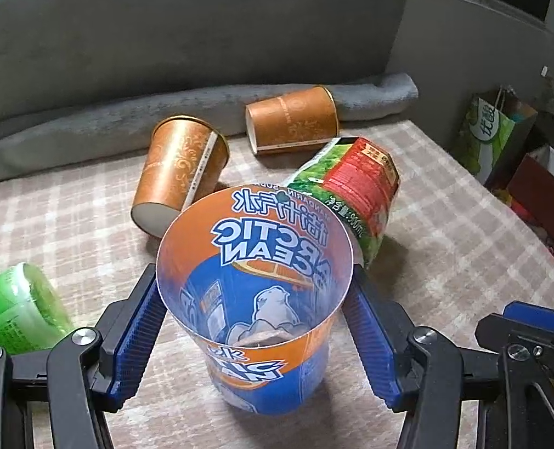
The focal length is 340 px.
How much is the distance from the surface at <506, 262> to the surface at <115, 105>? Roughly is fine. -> Best guess: 43 cm.
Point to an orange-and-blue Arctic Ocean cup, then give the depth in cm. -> <262, 301>, 15 cm
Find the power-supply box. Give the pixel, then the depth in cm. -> No power-supply box in view, so I can't say.
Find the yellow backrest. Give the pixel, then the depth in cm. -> I can't see the yellow backrest here.
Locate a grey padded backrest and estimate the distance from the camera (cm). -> <152, 27>, 28 cm
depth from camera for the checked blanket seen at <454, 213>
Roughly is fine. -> Roughly 32 cm from the viewpoint.
